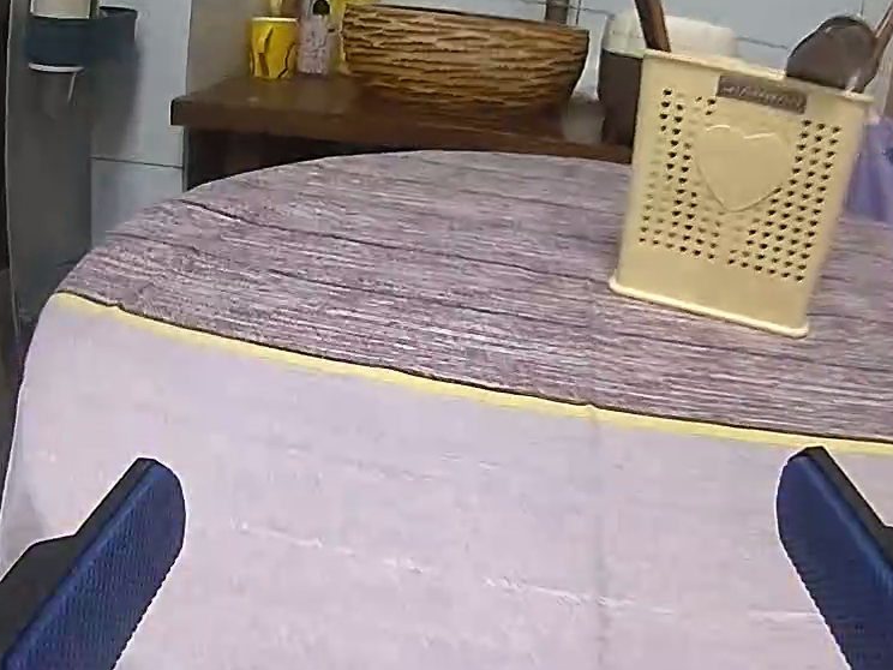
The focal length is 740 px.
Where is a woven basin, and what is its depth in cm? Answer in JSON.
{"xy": [403, 52], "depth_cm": 98.7}
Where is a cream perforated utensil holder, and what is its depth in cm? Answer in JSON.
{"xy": [743, 155], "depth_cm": 41.1}
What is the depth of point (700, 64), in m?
0.405
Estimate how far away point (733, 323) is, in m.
0.443
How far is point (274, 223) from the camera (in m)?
0.507
